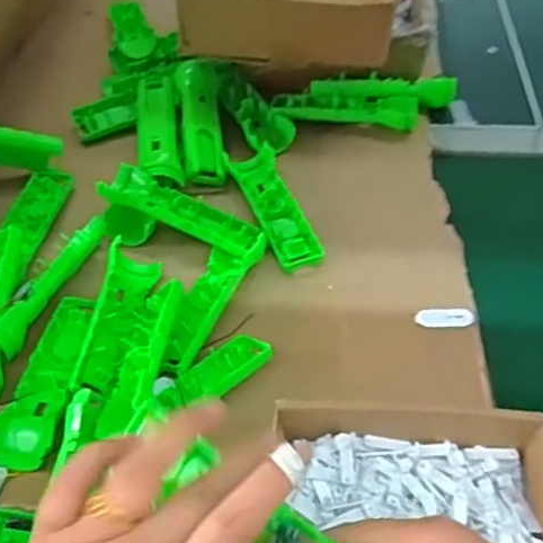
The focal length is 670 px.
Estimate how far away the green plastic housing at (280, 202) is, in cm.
67.4
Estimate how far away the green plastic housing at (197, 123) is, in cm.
73.4
